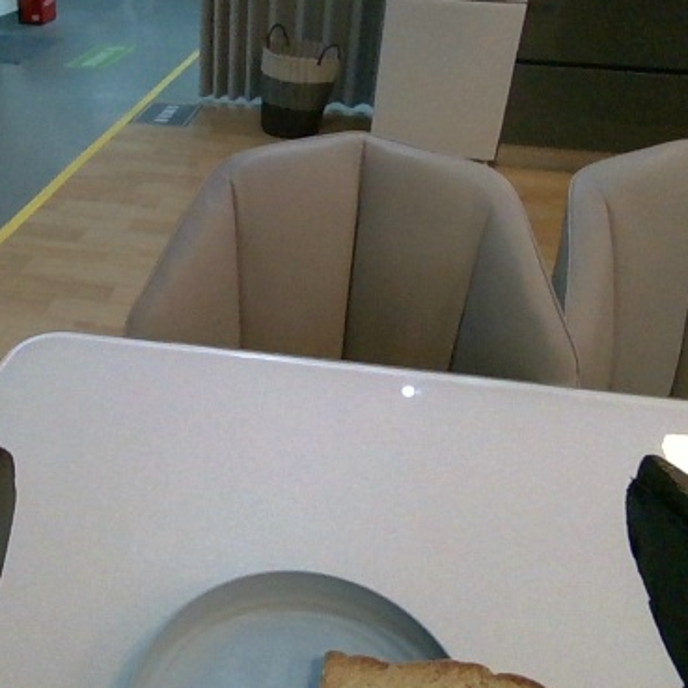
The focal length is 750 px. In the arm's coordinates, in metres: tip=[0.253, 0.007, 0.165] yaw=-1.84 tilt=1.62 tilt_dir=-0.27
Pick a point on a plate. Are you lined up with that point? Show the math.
Plate: pixel (222, 660)
Going straight down, the gripper lands: below the image
Gap right in the image: about -0.013 m
Gap up in the image: about 0.236 m
Image right, in the arm's axes = (cos(yaw), sin(yaw)) = (cos(-1.84), sin(-1.84)) = (-0.266, -0.964)
Image up, in the arm's axes = (-sin(yaw), cos(yaw)) = (0.964, -0.266)
Move = gap right * image right + gap up * image up = -0.013 * (-0.266, -0.964) + 0.236 * (0.964, -0.266) = (0.231, -0.050) m
Goal = tip + move = (0.253, 0.007) + (0.231, -0.050) = (0.484, -0.043) m
Length of the move = sqrt(0.231^2 + (-0.050)^2) = 0.236 m
Lined up (within 0.02 m)? 0.236 >= 0.02, so no
